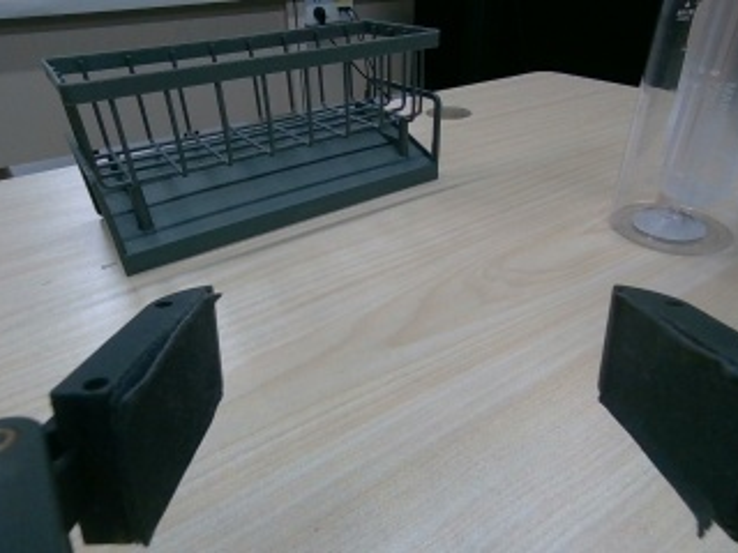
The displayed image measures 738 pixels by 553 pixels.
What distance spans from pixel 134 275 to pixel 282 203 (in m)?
0.10

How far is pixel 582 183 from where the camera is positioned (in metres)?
0.38

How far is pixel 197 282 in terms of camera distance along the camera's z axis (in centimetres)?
28.0

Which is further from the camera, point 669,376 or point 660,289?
point 660,289

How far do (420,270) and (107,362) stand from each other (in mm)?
223

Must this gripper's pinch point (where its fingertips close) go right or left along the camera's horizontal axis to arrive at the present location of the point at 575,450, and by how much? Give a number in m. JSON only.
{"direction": "right", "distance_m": 0.064}

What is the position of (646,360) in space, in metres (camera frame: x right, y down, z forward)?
(0.047, 0.014, 0.085)

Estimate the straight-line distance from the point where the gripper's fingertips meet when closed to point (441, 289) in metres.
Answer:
0.16

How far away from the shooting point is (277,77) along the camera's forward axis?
161.9 centimetres

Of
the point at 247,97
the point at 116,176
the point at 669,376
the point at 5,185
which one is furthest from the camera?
the point at 247,97

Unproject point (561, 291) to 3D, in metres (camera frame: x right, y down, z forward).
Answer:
(0.101, 0.008, 0.262)

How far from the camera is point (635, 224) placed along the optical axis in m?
0.29

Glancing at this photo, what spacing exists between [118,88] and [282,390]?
0.17 meters

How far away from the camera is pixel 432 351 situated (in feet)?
0.74

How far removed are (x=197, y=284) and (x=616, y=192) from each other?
25.5 cm

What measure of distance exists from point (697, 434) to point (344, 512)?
0.12 m

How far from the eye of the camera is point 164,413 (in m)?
0.07

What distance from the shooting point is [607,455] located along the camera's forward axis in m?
0.18

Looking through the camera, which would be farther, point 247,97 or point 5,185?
point 247,97

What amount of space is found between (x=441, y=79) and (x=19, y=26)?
1.19 m

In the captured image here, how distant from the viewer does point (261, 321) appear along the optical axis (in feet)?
0.82

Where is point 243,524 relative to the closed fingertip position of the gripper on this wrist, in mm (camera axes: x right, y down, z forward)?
(-51, 72, 47)

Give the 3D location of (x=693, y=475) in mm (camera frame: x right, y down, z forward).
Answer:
(50, 31, 76)

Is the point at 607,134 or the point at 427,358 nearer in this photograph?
the point at 427,358

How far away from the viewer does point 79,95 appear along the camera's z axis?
234mm

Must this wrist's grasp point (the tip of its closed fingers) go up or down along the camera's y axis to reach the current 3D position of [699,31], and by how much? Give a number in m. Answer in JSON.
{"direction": "up", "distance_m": 0.123}

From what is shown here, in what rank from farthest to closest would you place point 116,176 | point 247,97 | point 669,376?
point 247,97, point 116,176, point 669,376
